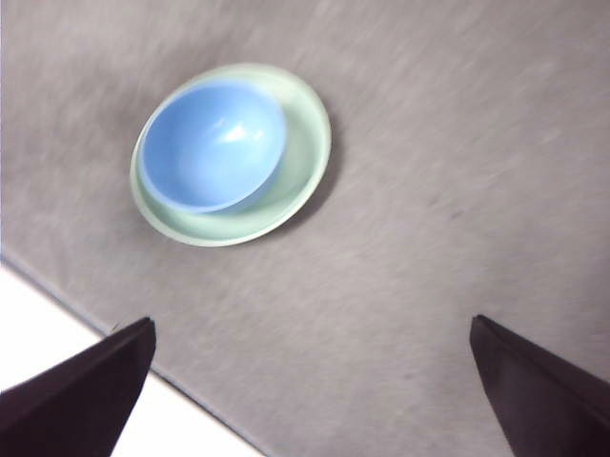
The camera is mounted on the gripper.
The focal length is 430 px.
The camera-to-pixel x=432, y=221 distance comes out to 0.395 m.
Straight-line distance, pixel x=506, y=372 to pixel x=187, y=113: 0.387 m.
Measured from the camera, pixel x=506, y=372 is 0.102 m away.
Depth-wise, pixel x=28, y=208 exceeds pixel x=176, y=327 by 0.072 m.
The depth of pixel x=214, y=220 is 0.411 m.
